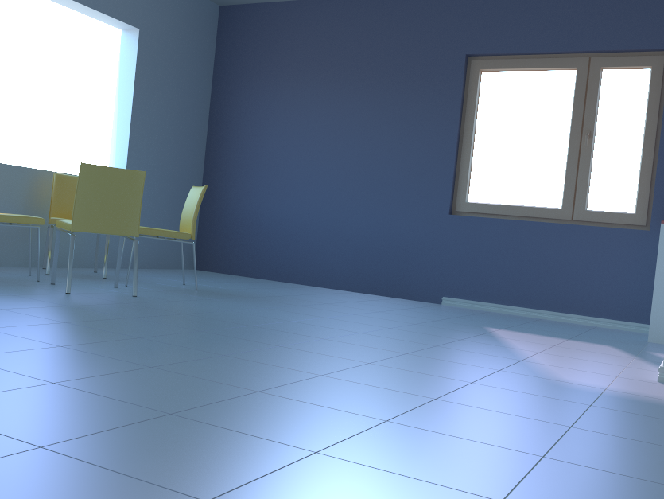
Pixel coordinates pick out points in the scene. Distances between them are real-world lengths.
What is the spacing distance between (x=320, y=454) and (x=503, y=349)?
2019 mm

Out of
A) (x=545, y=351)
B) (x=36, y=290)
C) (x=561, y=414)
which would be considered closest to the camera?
(x=561, y=414)

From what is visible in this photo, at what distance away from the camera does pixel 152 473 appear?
124cm

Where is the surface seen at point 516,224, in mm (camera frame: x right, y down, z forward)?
(1394, -192, 5289)

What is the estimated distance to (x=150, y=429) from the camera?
1499 millimetres

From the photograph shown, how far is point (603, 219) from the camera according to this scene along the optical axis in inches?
198

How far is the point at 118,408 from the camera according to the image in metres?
1.64

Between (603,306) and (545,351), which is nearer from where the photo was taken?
(545,351)

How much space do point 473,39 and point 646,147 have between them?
1561mm

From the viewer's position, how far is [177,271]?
20.5 ft

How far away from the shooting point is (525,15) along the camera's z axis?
17.4ft

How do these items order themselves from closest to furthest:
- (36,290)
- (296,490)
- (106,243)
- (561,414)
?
(296,490) → (561,414) → (36,290) → (106,243)

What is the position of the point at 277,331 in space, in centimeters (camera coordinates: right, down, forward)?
(-24, 37, 315)

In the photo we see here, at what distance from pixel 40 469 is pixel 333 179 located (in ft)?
16.3

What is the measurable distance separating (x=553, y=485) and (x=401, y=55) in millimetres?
4869

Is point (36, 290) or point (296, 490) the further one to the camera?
point (36, 290)

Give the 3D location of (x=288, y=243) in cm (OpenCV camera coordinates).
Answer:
(-39, -6, 625)

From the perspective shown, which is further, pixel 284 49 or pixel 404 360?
pixel 284 49

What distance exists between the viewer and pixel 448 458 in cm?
149

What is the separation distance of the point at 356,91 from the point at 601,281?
252 cm

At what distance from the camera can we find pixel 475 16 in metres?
5.50

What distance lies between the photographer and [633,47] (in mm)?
4933

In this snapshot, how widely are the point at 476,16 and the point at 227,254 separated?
9.84 feet
